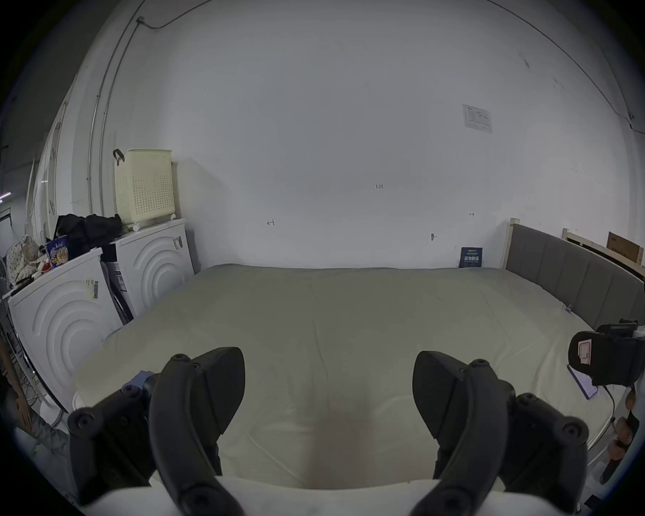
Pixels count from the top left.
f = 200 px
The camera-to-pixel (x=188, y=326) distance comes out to 616 millimeters.
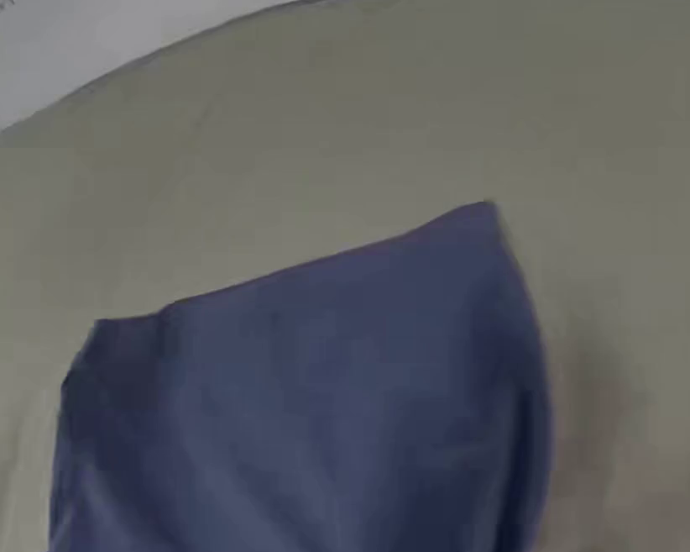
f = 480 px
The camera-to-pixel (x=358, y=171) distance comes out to 245 millimeters.
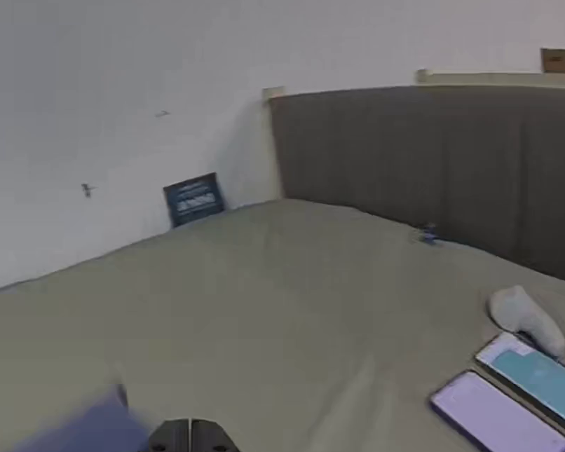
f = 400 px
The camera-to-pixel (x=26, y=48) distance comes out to 857 millimeters.
